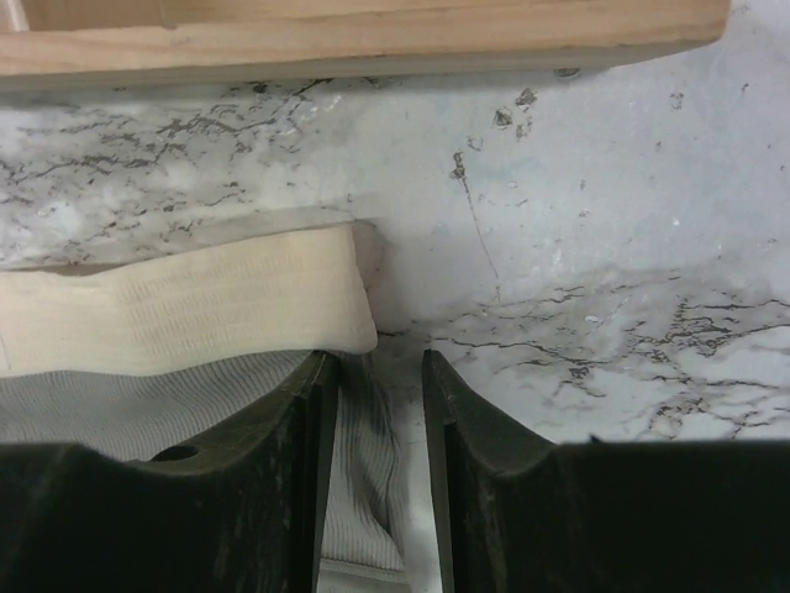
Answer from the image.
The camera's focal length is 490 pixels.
measured fingertip distance to the grey ribbed cloth at (125, 416) ... 3.7 inches
the wooden tray at (58, 43) left/right from fingers ... 2.0 inches to the left
